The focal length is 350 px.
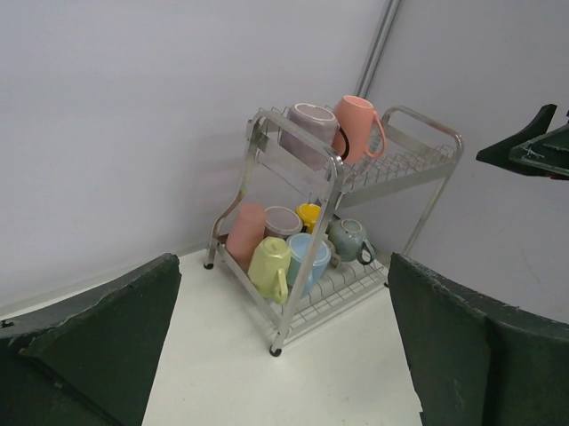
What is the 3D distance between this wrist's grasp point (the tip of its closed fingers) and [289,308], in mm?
478

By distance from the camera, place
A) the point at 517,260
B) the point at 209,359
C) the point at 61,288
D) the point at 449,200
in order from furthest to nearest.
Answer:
the point at 449,200 > the point at 517,260 > the point at 61,288 > the point at 209,359

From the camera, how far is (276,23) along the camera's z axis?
677 mm

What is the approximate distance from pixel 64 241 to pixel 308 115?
0.499 metres

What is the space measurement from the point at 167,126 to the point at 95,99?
13.3cm

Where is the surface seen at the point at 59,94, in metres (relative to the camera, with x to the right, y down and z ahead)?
(-0.332, -0.180, 0.506)

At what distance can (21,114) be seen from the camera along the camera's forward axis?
490 millimetres

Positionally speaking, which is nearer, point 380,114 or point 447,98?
point 447,98

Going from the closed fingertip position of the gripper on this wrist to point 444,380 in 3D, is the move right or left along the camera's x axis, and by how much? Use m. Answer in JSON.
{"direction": "right", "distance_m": 0.044}

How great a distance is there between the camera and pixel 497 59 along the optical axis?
704 millimetres

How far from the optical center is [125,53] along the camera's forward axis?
1.756 ft

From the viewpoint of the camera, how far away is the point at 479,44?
0.722 meters

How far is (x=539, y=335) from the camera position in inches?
2.40

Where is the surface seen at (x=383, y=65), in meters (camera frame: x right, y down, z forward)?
(0.254, -0.389, 0.890)

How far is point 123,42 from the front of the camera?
1.719 feet

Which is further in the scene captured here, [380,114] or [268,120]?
[380,114]

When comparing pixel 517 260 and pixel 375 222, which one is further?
pixel 375 222

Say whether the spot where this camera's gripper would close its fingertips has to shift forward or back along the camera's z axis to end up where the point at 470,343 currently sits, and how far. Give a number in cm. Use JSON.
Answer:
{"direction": "back", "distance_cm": 6.8}

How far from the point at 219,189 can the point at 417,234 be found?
0.477 metres

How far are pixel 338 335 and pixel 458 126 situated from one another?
542mm

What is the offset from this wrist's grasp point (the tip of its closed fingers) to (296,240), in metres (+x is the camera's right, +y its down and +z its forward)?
(0.025, 0.035, 0.612)

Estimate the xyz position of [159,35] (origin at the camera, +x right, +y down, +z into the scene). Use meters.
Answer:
(-0.201, -0.289, 0.553)

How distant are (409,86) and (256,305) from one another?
64.0cm

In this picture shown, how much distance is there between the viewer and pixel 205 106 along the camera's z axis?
26.74 inches

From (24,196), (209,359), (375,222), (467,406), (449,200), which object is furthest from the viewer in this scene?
(375,222)

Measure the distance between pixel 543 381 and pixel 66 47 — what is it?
61.0 centimetres

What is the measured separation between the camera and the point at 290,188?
1.013m
